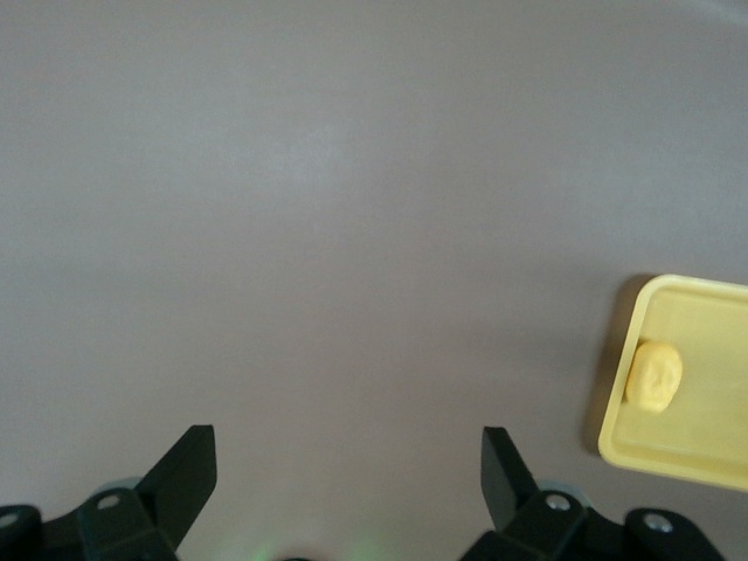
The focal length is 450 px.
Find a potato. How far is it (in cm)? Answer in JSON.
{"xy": [653, 375], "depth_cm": 56.2}
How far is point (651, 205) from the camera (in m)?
0.567
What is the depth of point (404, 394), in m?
0.631
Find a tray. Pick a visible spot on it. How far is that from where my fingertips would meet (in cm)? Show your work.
Where the fingertips would meet: pixel (349, 456), depth ≈ 16.4 cm
Tray: pixel (701, 332), depth ≈ 57.0 cm
Ahead = object depth - fingertip depth = 57.0 - 16.4 = 40.6 cm
Right of the fingertips ≈ 42.2 cm
Down from the fingertips ≈ -0.2 cm
Total distance = √(ahead² + right² + down²) = √(40.6² + 42.2² + (-0.2)²) = 58.6 cm
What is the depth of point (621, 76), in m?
0.538
